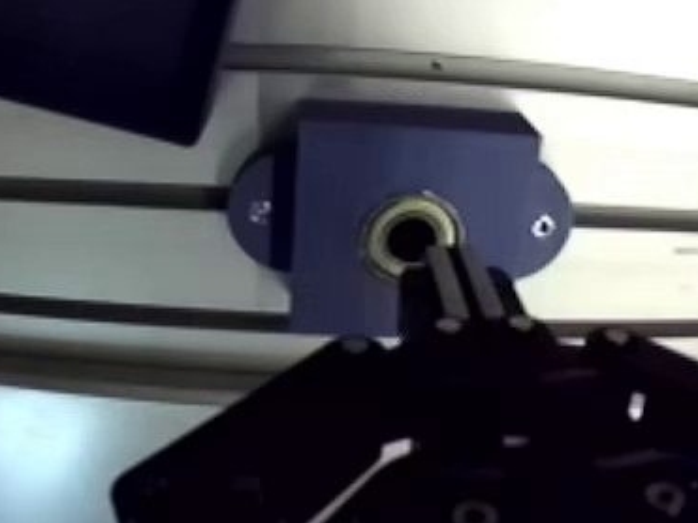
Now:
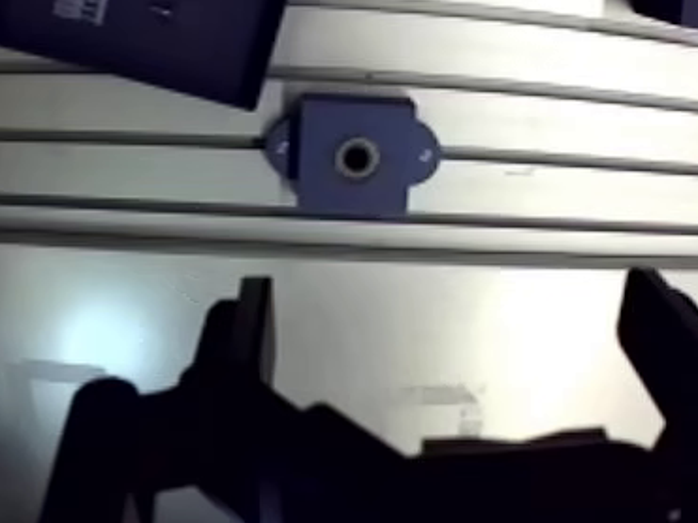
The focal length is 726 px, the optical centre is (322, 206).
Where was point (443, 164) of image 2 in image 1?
[572, 237]
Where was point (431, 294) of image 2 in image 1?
hidden
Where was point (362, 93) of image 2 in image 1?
[420, 100]
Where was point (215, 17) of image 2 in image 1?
out of view
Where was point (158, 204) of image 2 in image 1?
[40, 300]
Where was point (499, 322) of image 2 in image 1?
hidden
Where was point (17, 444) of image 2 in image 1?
out of view
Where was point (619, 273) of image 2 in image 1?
out of view
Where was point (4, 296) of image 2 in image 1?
out of view
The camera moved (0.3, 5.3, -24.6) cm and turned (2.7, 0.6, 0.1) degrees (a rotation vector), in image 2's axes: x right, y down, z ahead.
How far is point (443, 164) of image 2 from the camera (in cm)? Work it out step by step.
In image 1: (572, 237)
Lens distortion: too large to triangulate
Depth by eye ≈ 50.4 cm
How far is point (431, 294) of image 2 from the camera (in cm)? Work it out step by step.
In image 1: hidden, so can't triangulate
Depth by eye ≈ 53.1 cm
